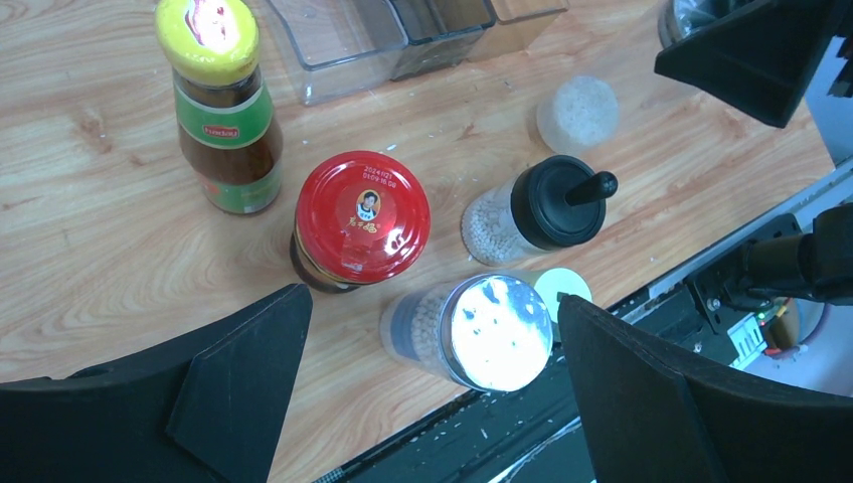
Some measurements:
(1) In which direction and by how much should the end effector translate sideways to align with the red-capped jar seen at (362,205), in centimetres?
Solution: Approximately 3.5 cm left.
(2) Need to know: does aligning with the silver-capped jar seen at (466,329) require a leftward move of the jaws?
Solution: no
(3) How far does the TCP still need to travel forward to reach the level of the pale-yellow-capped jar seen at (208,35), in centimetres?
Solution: 6.5 cm ahead.
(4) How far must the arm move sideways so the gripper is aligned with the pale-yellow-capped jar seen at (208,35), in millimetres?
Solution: Approximately 77 mm left.
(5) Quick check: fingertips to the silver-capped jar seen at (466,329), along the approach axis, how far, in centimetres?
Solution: About 2.0 cm, forward only.
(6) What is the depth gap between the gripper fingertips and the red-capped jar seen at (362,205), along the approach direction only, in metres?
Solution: I'd say 0.067 m.
